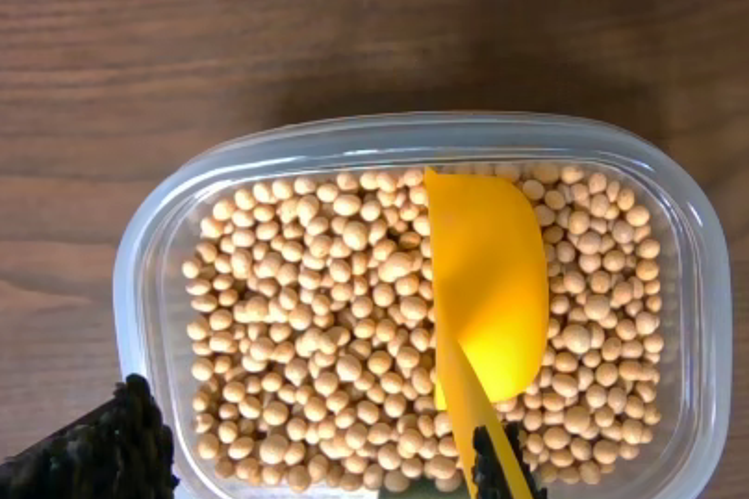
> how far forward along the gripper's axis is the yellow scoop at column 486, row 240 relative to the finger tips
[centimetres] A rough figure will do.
Roughly 6 cm.
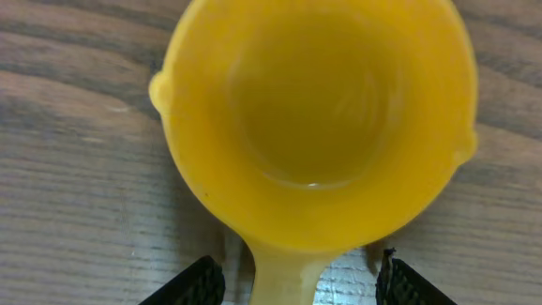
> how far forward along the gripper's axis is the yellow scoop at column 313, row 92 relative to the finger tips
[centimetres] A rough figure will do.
Roughly 2 cm.
